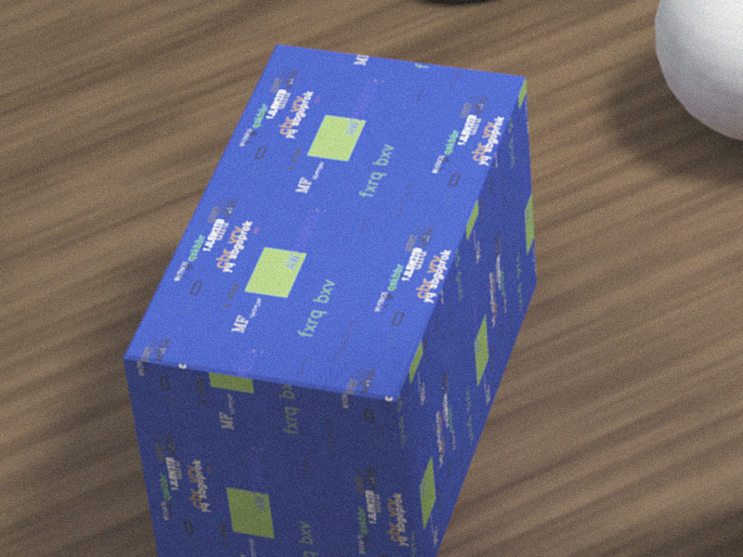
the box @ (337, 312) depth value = 79.8cm
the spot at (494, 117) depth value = 84.9cm
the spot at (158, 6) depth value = 102.1cm
